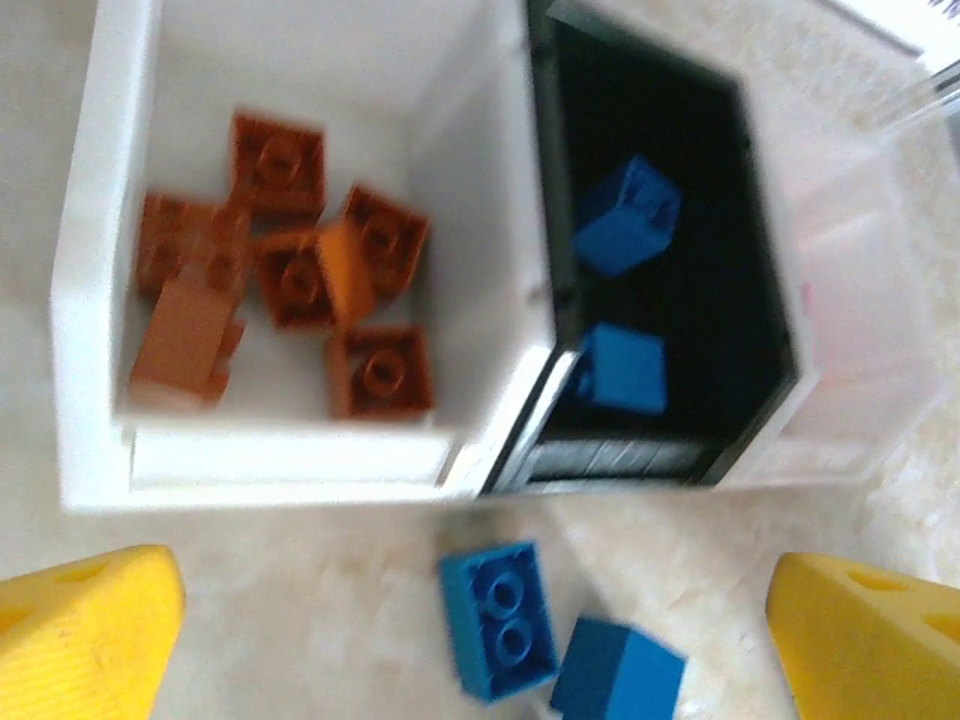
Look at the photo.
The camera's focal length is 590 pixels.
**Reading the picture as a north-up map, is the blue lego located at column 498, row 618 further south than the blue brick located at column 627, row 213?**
yes

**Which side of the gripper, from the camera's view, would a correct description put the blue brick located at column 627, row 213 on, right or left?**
right

